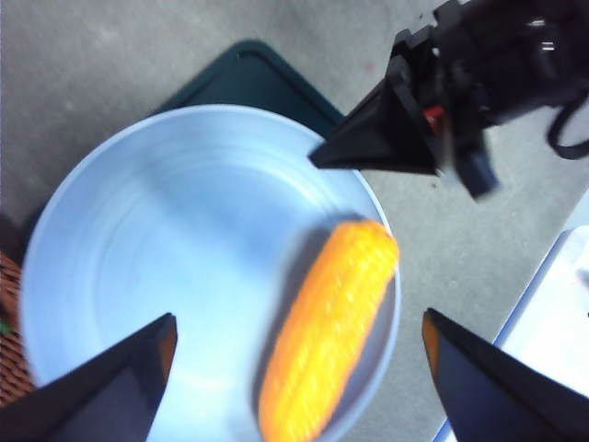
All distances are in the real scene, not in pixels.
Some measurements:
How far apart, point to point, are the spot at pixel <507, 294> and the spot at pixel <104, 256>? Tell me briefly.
34.4 centimetres
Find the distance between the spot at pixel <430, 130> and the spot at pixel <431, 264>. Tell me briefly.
19.7 centimetres or so.
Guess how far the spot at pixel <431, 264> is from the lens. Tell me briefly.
Approximately 38.6 centimetres.
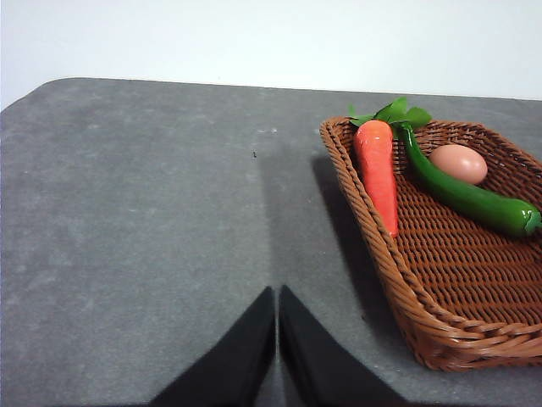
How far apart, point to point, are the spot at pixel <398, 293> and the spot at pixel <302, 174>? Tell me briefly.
25.0 centimetres
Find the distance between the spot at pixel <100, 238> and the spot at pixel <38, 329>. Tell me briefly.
9.2 centimetres or so.
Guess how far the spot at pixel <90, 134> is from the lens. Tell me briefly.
Approximately 49.0 centimetres.
